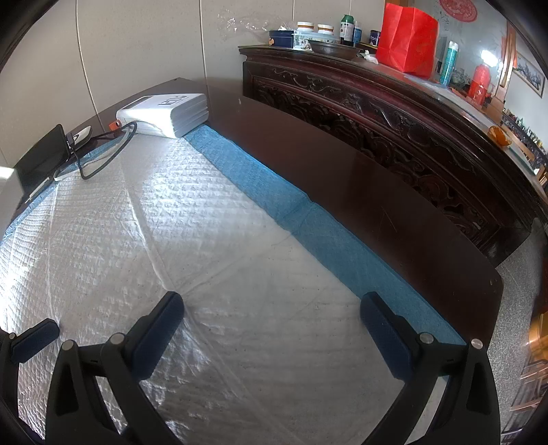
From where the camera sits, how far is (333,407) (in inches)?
3.00

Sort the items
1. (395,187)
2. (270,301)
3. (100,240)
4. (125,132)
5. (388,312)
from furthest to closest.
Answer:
1. (125,132)
2. (395,187)
3. (100,240)
4. (270,301)
5. (388,312)

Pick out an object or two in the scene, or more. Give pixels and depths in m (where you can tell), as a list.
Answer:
- dark phone [41, 161]
- carved dark sideboard [394, 113]: 0.319 m
- red bag [406, 39]

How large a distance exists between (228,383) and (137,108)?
0.324 metres

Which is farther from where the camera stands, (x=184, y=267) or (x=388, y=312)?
(x=184, y=267)

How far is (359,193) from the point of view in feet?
0.547

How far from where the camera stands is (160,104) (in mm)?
206

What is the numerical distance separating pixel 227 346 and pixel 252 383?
2.4 centimetres

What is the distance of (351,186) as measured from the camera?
0.562ft

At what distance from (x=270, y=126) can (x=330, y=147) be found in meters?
0.080

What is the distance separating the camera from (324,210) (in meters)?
0.153

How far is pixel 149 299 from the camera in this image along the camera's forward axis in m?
0.109

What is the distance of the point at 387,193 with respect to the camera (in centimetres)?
16.9

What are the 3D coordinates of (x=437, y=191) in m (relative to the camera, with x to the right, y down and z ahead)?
(0.336, -0.081, 0.328)

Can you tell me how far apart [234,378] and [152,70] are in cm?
75.1

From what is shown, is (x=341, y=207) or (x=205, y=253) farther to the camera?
(x=341, y=207)

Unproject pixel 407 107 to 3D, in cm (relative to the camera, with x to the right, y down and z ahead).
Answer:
(25.3, -23.3, 28.7)

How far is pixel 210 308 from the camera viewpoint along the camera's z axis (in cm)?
10.9
